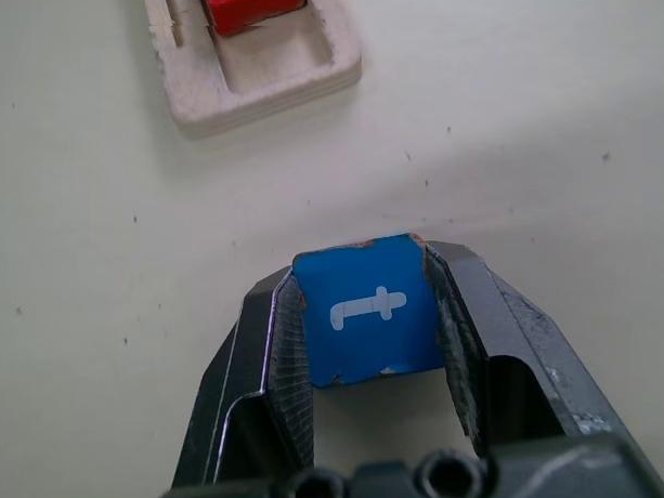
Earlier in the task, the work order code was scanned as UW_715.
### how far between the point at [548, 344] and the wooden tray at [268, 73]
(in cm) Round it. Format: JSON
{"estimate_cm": 11}

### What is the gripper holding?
A blue block with a white letter t

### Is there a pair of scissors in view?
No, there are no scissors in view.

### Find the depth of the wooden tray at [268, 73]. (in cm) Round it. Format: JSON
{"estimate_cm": 13}

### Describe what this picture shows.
A dark gripper holds a blue block marked with a white letter t above a pale, speckled surface, with part of a light wooden tray containing something red at the top.

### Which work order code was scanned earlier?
The work order code scanned earlier was UW_715.

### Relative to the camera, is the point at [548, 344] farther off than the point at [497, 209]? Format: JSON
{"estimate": false}

